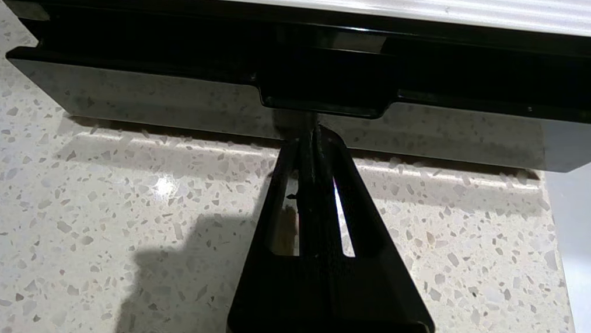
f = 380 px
Q1. For this image, determine the depth of the point at (x=532, y=192).
A1. Around 6.8 inches

Q2. Of the point at (x=412, y=11) and the point at (x=271, y=118), which one is farther from the camera?
A2. The point at (x=271, y=118)

Q3. Between the point at (x=399, y=143) and the point at (x=341, y=44), which is further from where the shot was taken?
A3. The point at (x=399, y=143)

Q4. In this photo, does the point at (x=45, y=143) lie less than 3.7 inches from the point the shot was taken from?
A4. No

Q5. Say the depth of the point at (x=82, y=129).
A5. Around 6.8 inches

Q6. Say how far the point at (x=45, y=143) is from the point at (x=341, y=44).
A6. Around 5.6 inches

Q7. Can you measure the point at (x=399, y=143) to the point at (x=82, y=129)?
A7. Around 5.7 inches

